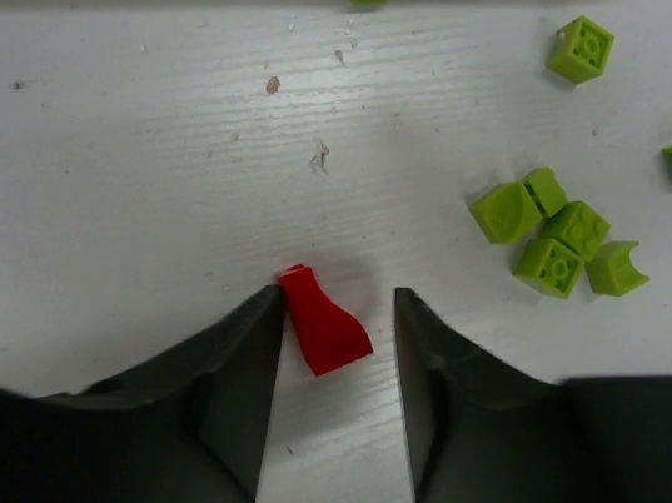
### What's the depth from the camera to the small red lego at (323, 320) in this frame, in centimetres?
roughly 14.6 centimetres

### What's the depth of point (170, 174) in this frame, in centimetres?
roughly 14.8 centimetres

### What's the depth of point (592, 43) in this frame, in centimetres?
roughly 16.8 centimetres

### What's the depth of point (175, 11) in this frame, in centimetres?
roughly 14.6 centimetres

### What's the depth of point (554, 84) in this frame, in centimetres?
roughly 17.8 centimetres

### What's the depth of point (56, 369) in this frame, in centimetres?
roughly 14.2 centimetres

